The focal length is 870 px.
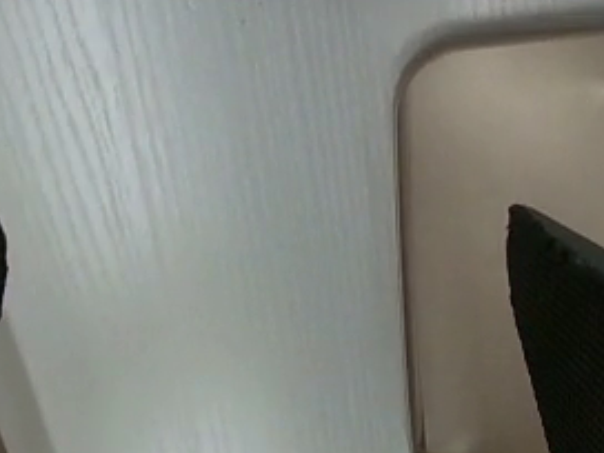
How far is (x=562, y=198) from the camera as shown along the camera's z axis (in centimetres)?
28.5

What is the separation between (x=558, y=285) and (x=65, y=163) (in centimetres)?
20.2

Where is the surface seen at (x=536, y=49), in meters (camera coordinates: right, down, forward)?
(0.071, -0.054, 0.262)

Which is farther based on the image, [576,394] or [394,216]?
[394,216]

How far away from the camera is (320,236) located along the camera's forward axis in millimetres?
299

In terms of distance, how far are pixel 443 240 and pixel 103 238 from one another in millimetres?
117

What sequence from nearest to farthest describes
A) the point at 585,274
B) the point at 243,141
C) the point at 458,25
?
the point at 585,274
the point at 458,25
the point at 243,141

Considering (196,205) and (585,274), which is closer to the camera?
(585,274)

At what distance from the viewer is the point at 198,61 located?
271 millimetres

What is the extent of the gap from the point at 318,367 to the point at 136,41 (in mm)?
135

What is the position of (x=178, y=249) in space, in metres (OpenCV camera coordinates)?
(-0.043, 0.008, 0.304)

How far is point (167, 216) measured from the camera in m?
0.30

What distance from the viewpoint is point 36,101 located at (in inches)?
11.00

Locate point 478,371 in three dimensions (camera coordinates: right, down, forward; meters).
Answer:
(0.062, 0.050, 0.319)

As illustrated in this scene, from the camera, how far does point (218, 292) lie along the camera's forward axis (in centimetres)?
31.1

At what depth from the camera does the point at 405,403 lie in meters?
0.33

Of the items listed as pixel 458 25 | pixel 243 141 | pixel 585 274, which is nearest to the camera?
pixel 585 274

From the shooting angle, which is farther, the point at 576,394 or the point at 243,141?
the point at 243,141

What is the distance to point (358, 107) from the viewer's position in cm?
27.6

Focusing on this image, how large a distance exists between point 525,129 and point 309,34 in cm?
7.4

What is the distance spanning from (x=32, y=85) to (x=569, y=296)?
0.675ft

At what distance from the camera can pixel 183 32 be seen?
0.27 meters

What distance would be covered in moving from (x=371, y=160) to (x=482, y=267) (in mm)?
53
